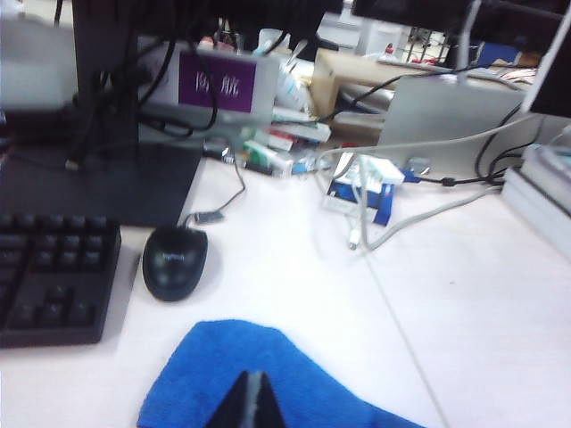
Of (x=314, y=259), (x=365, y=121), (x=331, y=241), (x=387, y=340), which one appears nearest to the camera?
(x=387, y=340)

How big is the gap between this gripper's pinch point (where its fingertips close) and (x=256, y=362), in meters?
0.24

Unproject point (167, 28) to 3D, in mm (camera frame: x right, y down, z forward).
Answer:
(-146, -217, 473)

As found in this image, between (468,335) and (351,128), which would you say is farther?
(351,128)

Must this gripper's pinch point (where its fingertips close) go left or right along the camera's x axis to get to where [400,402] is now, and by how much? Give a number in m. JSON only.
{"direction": "right", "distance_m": 0.100}

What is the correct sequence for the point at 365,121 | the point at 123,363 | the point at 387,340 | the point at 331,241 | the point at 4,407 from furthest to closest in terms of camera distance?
1. the point at 365,121
2. the point at 331,241
3. the point at 387,340
4. the point at 123,363
5. the point at 4,407

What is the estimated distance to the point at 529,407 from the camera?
0.36 metres

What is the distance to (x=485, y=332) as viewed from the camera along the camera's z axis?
437 mm

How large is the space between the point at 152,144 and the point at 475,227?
20.38 inches

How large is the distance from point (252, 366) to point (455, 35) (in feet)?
2.53

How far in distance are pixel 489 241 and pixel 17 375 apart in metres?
0.58

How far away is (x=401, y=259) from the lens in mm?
521

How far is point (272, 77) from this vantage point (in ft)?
2.06

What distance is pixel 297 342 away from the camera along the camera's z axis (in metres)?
0.38

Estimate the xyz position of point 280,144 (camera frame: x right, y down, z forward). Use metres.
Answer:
(-0.022, -0.123, 0.700)

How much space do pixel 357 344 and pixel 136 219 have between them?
28.6cm

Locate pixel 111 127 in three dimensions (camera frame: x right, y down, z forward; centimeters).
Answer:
(-24.8, -11.9, 55.4)

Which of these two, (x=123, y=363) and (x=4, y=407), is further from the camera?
(x=123, y=363)

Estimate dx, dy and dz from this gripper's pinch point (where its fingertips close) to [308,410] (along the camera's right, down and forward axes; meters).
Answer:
(0.020, 0.103, 0.197)

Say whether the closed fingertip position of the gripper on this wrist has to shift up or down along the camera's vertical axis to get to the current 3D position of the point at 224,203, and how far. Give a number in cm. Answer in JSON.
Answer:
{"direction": "up", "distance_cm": 5.4}

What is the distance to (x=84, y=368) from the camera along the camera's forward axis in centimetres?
32.1

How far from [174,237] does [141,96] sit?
0.829 feet

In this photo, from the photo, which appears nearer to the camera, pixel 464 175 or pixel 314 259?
pixel 314 259

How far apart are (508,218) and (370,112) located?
0.985 feet

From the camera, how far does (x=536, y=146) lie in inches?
27.35

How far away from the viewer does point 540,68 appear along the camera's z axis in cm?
52.1

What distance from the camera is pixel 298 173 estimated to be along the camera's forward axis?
668 millimetres
